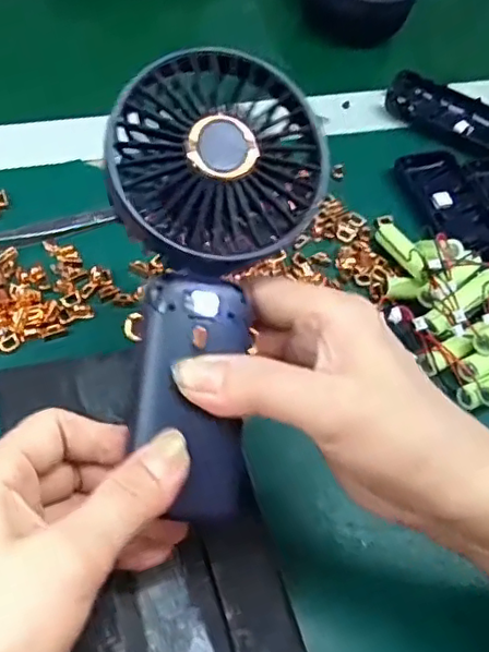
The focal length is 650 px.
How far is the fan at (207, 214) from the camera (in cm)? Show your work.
Opposite edges: (216, 48), (216, 522)
Actual size: about 19.2 cm
Size in pixels = 522 - 48 = 474 px
Depth = focal length * actual size / size in pixels = 650 * 19.2 / 474 = 26.3 cm
